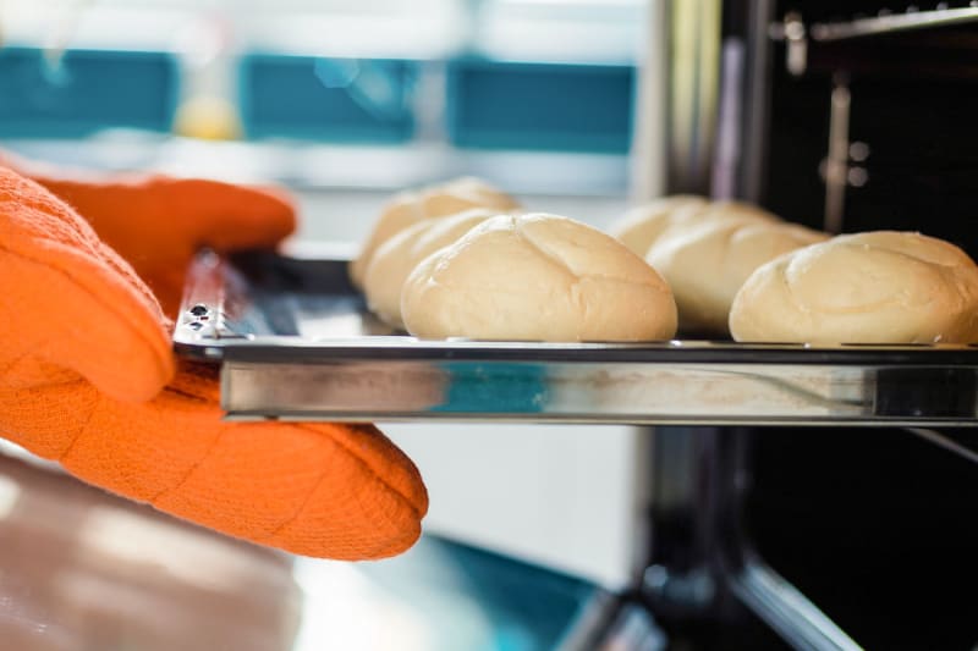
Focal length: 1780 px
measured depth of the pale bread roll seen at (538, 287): 62.9 centimeters.
